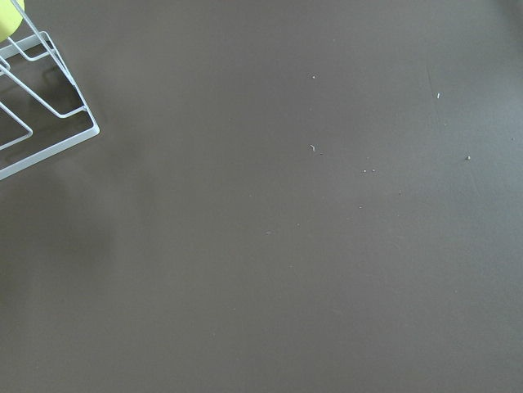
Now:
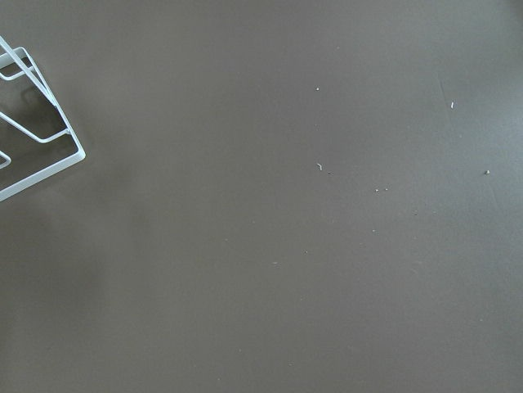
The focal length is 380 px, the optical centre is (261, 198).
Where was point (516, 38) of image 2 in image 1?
[501, 36]
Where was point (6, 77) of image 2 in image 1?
[29, 58]
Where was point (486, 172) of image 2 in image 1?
[467, 158]
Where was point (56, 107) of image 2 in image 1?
[74, 87]
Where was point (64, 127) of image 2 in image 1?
[81, 104]
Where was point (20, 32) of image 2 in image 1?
[43, 18]
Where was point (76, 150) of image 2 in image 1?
[91, 125]
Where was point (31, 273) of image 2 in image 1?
[48, 234]
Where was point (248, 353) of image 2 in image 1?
[241, 311]
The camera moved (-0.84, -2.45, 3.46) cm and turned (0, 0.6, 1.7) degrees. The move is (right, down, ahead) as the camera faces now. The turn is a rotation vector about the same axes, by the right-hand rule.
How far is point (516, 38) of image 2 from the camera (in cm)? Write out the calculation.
Match in image 1: (501, 36)
Lens distortion: small
Corrected for the turn = (501, 36) rotated by (0, -0.6, -1.7) degrees = (491, 30)
Disparity in x = 491 − 516 = -25 px
Pixels from centre = 491 − 261 = 230 px
Depth = (focal length × move right − pixels from centre × move ahead) / disparity = (380 × (-0.84) − 230 × 3.46) / (-25) = (-319.2 − 795.8) / (-25) = -1115 / (-25) = 44.6 cm
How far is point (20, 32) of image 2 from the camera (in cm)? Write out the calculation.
Match in image 1: (43, 18)
Lens distortion: small
Corrected for the turn = (43, 18) rotated by (0, -0.6, -1.7) degrees = (32, 24)
Disparity in x = 32 − 20 = 12 px
Pixels from centre = 32 − 261 = -229 px
Depth = (focal length × move right − pixels from centre × move ahead) / disparity = (380 × (-0.84) − (-229) × 3.46) / 12 = (-319.2 − (-792.34)) / 12 = 473.14 / 12 = 39.4 cm
